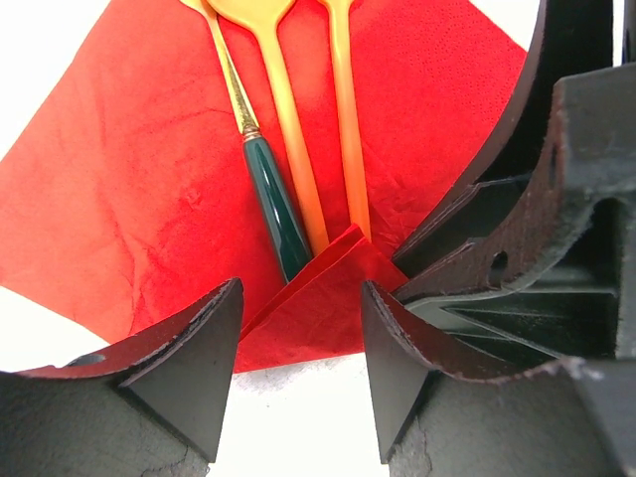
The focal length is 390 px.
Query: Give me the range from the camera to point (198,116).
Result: 15.3 cm, roughly.
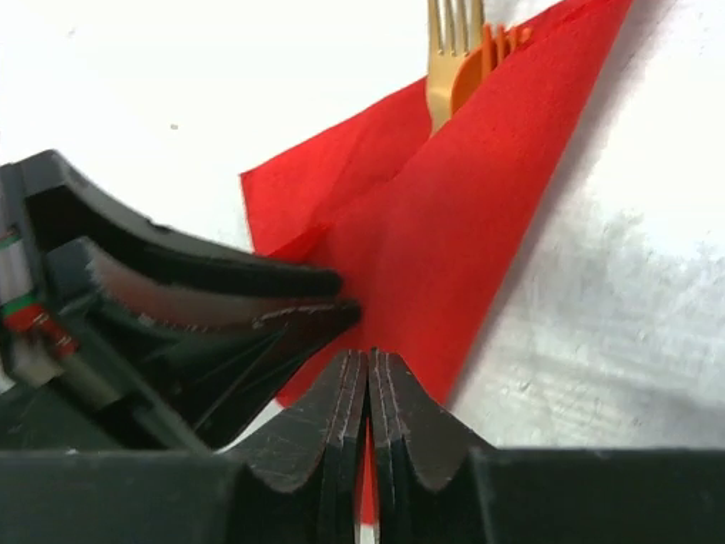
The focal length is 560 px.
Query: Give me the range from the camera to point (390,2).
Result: 22.2 cm, roughly.
